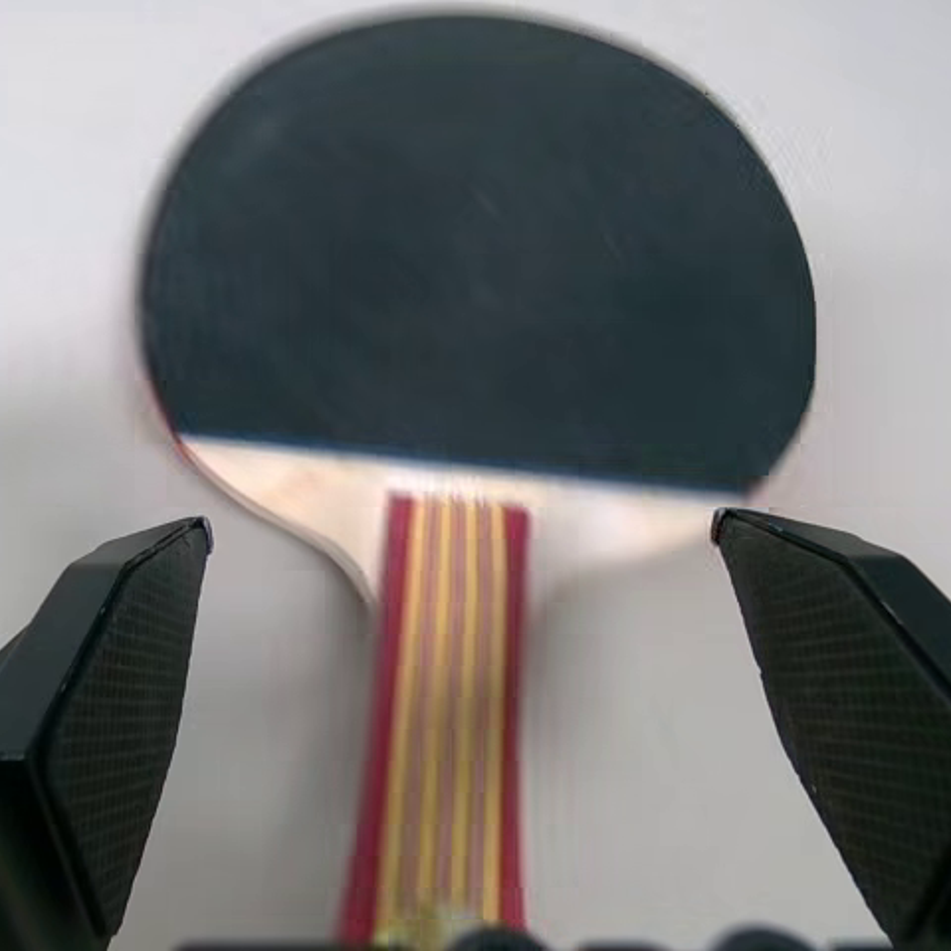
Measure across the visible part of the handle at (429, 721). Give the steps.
Actual size ≈ 2.5 cm
Edge pixels: (372, 718), (518, 727)
Size in the image = √((518 − 372)² + (727 − 718)²) = 146 px
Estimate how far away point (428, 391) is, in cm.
16.0
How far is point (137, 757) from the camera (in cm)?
7.7
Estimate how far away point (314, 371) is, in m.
0.16
